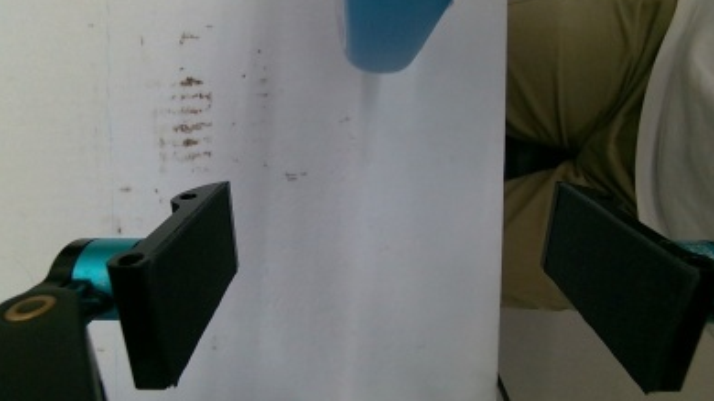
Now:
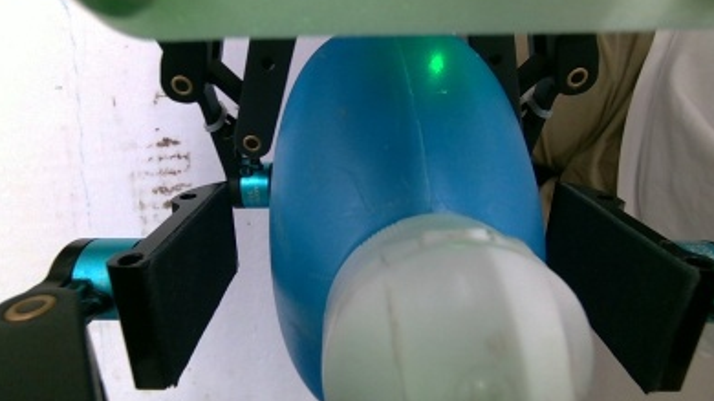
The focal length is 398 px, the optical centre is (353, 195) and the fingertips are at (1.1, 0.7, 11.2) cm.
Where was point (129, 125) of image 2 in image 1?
[154, 64]
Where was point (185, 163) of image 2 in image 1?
[206, 103]
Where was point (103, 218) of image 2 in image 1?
[124, 153]
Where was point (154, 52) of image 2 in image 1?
out of view
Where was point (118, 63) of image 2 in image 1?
[148, 3]
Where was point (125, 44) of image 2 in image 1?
out of view
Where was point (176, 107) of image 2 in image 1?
[201, 48]
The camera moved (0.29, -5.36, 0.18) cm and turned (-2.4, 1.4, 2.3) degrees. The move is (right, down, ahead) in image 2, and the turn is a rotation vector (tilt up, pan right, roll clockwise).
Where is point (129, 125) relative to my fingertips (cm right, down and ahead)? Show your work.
In image 1: (154, 64)
Lens distortion: small
Corrected for the turn = (154, 64) rotated by (2.4, -1.4, -2.3) degrees = (133, 52)
Disparity in y = 52 − 125 = -73 px
Pixels from centre = 52 − 195 = -143 px
Depth = (focal length × move down − pixels from centre × move ahead) ÷ disparity = (398 × (-5.36) − (-143) × 0.18) ÷ (-73) = (-2133.28 − (-25.74)) ÷ (-73) = -2107.54 ÷ (-73) = 28.9 cm
Right of the camera ≈ -16.5 cm
Down from the camera ≈ -5.1 cm
Offset = (right, down, depth) − fingertips = (-16.5, -5.1, 28.9) − (1.1, 0.7, 11.2) = (-17.6, -5.8, 17.7) cm
Between the fingers? no
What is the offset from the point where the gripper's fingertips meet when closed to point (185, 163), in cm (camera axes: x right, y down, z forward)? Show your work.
In image 1: (206, 103)
Lens distortion: small
Corrected for the turn = (206, 103) rotated by (2.4, -1.4, -2.3) degrees = (189, 91)
Disparity in y = 91 − 163 = -72 px
Pixels from centre = 91 − 195 = -104 px
Depth = (focal length × move down − pixels from centre × move ahead) ÷ disparity = (398 × (-5.36) − (-104) × 0.18) ÷ (-72) = (-2133.28 − (-18.72)) ÷ (-72) = -2114.56 ÷ (-72) = 29.4 cm
Right of the camera = (x − centre x) × depth ÷ focal length = (185 − 353) × 29.4 ÷ 398 = -12.4 cm
Down from the camera = (y − centre y) × depth ÷ focal length = (163 − 195) × 29.4 ÷ 398 = -2.4 cm
Offset = (right, down, depth) − fingertips = (-12.4, -2.4, 29.4) − (1.1, 0.7, 11.2) = (-13.5, -3.1, 18.2) cm
Between the fingers? no
